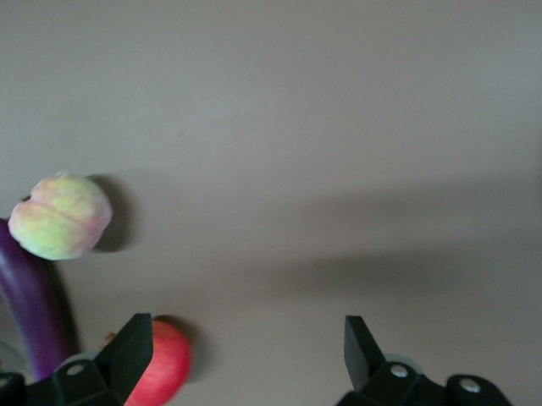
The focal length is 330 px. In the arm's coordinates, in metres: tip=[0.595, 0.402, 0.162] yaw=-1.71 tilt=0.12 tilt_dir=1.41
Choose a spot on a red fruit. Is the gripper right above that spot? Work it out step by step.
Red fruit: pixel (164, 375)
Spot straight below the gripper: (279, 247)
Offset right in the image ≈ -0.097 m
Offset up in the image ≈ -0.102 m
Image right, in the arm's axes = (cos(yaw), sin(yaw)) = (cos(-1.71), sin(-1.71)) = (-0.139, -0.990)
Image up, in the arm's axes = (-sin(yaw), cos(yaw)) = (0.990, -0.139)
Move = offset right * image right + offset up * image up = -0.097 * (-0.139, -0.990) + (-0.102) * (0.990, -0.139) = (-0.087, 0.110) m
Target = tip + move = (0.595, 0.402) + (-0.087, 0.110) = (0.508, 0.512) m
Distance to move = sqrt((-0.087)^2 + 0.110^2) = 0.140 m
Lined up (within 0.02 m)? 0.140 >= 0.02, so no
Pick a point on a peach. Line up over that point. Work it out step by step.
Peach: pixel (61, 222)
Spot straight below the gripper: (279, 247)
Offset right in the image ≈ -0.173 m
Offset up in the image ≈ 0.036 m
Image right, in the arm's axes = (cos(yaw), sin(yaw)) = (cos(-1.71), sin(-1.71)) = (-0.139, -0.990)
Image up, in the arm's axes = (-sin(yaw), cos(yaw)) = (0.990, -0.139)
Move = offset right * image right + offset up * image up = -0.173 * (-0.139, -0.990) + 0.036 * (0.990, -0.139) = (0.060, 0.166) m
Target = tip + move = (0.595, 0.402) + (0.060, 0.166) = (0.655, 0.568) m
Distance to move = sqrt(0.060^2 + 0.166^2) = 0.177 m
Lined up already (within 0.02 m)? 0.177 >= 0.02, so no
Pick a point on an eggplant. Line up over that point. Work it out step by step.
Eggplant: pixel (29, 289)
Spot straight below the gripper: (279, 247)
Offset right in the image ≈ -0.245 m
Offset up in the image ≈ -0.038 m
Image right, in the arm's axes = (cos(yaw), sin(yaw)) = (cos(-1.71), sin(-1.71)) = (-0.139, -0.990)
Image up, in the arm's axes = (-sin(yaw), cos(yaw)) = (0.990, -0.139)
Move = offset right * image right + offset up * image up = -0.245 * (-0.139, -0.990) + (-0.038) * (0.990, -0.139) = (-0.004, 0.248) m
Target = tip + move = (0.595, 0.402) + (-0.004, 0.248) = (0.591, 0.650) m
Distance to move = sqrt((-0.004)^2 + 0.248^2) = 0.248 m
Lined up already (within 0.02 m)? 0.248 >= 0.02, so no
